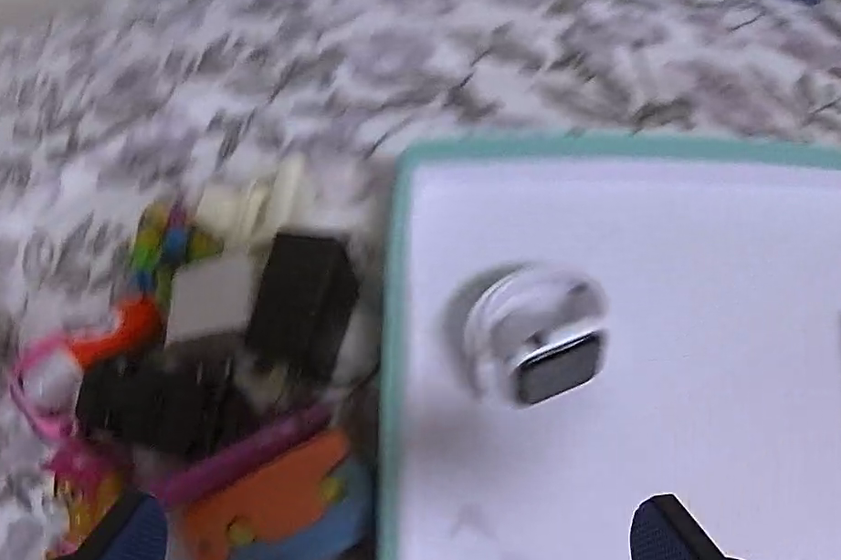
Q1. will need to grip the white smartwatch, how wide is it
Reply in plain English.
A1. Close to 53 mm.

